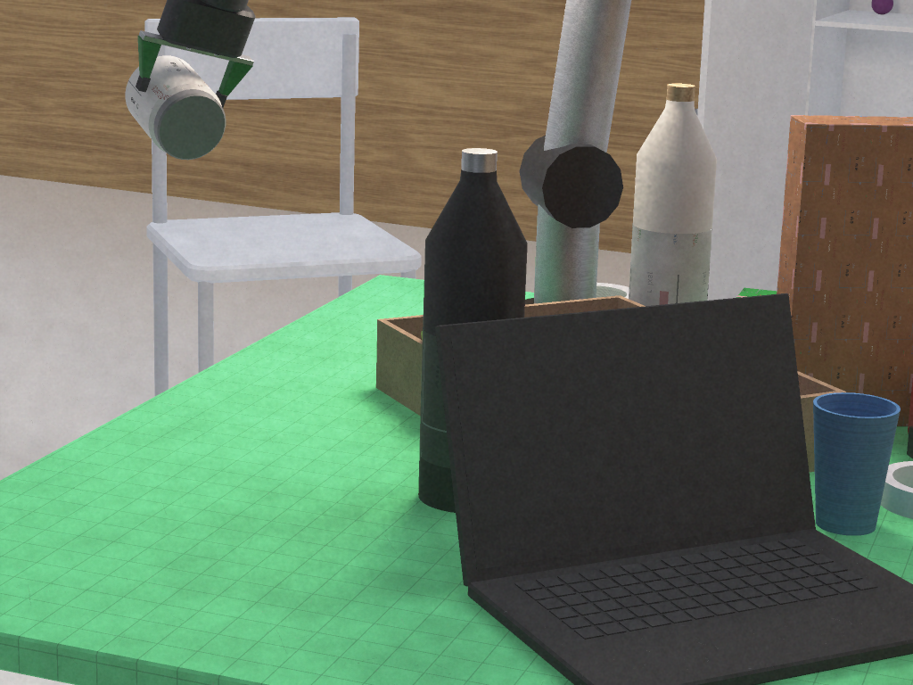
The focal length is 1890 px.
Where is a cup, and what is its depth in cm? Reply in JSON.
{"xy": [851, 459], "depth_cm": 159.9}
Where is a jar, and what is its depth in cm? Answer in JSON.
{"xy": [177, 109], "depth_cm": 200.2}
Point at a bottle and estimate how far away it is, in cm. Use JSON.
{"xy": [673, 207], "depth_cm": 205.6}
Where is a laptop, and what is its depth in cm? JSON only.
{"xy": [653, 498], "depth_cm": 154.0}
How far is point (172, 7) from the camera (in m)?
1.987
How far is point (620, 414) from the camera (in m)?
1.532
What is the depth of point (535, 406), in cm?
150.0
